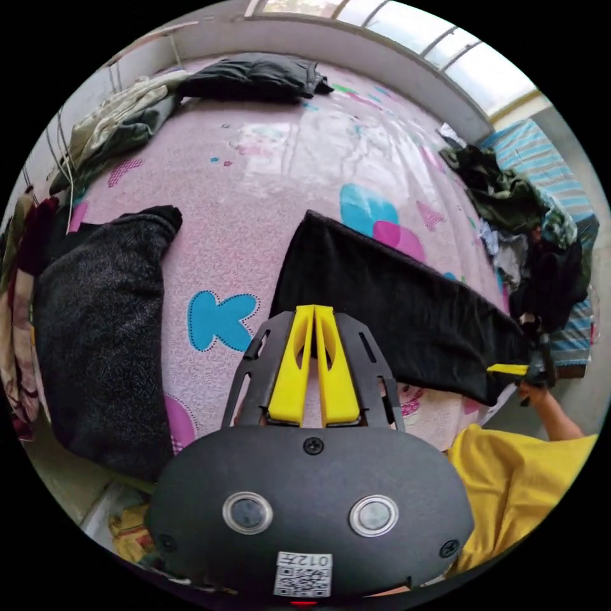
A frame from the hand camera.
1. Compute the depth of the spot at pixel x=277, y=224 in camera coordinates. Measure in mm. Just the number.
265
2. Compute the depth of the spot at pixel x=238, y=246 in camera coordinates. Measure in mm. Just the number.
246
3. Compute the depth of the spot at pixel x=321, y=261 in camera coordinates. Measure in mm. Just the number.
260
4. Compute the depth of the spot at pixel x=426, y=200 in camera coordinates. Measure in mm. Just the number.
383
